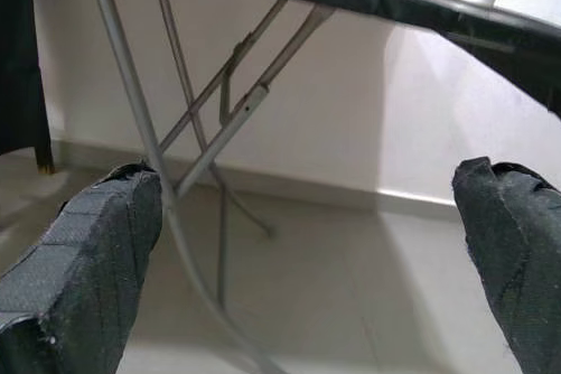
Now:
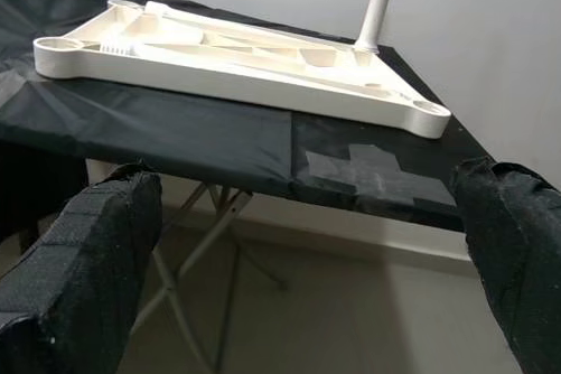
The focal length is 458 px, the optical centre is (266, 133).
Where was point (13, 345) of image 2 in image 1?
on the gripper
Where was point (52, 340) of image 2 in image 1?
on the gripper
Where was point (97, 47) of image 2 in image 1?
out of view
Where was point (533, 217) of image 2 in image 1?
on the gripper
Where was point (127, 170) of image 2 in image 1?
on the gripper
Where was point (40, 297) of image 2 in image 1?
on the gripper
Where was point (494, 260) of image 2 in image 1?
on the gripper
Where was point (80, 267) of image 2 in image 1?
on the gripper
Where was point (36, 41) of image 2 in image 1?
out of view
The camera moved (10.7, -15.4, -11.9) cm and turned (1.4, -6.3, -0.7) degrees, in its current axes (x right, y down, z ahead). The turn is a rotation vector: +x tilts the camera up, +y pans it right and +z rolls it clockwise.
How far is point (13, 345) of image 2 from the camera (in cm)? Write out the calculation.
In image 1: it moves with the camera, so can't triangulate
Depth by eye ≈ 6.1 cm
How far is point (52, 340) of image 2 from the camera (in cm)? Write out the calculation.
In image 1: it moves with the camera, so can't triangulate
Depth by eye ≈ 6.3 cm
